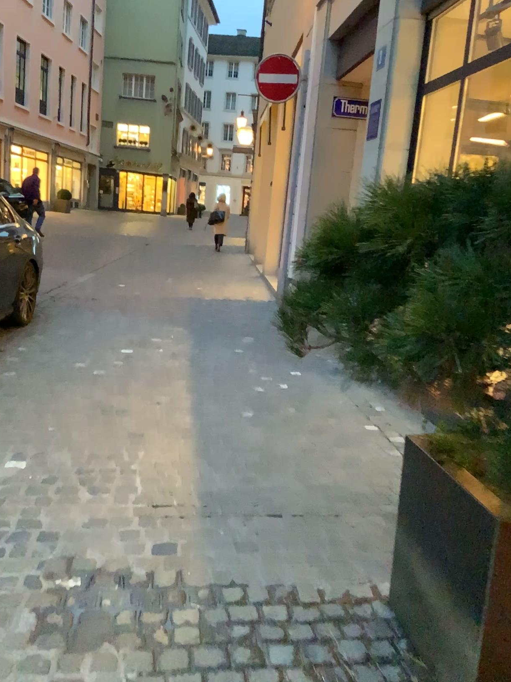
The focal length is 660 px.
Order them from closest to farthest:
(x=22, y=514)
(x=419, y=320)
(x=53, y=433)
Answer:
(x=419, y=320), (x=22, y=514), (x=53, y=433)

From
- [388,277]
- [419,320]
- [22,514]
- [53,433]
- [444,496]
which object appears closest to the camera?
[419,320]

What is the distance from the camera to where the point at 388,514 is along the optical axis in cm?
285

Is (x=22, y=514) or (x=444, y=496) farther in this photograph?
(x=22, y=514)

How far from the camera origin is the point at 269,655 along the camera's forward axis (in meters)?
1.95

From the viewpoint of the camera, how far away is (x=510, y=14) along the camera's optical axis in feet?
12.4

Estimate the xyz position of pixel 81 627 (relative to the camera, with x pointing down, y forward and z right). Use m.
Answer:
(0.86, 2.01, -0.52)

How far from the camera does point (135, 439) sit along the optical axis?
11.8ft

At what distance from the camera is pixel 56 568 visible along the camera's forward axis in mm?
2304

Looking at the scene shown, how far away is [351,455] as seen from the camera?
3.54m

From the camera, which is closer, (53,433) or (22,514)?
(22,514)

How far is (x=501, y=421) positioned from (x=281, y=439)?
8.07 ft

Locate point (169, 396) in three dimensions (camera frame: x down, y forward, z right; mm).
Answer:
(365, 4409, -572)

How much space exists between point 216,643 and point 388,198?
1.38 meters

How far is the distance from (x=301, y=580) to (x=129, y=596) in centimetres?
60

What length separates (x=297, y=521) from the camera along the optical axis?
9.10 feet

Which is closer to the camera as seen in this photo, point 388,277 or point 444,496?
point 388,277

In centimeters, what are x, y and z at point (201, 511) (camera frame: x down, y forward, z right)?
(72, 280, -23)

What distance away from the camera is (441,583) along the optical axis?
5.99 ft

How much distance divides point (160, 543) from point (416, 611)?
981 millimetres

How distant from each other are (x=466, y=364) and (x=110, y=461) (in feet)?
7.41

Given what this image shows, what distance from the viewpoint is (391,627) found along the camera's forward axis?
2114 millimetres

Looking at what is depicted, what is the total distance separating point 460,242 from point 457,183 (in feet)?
0.49
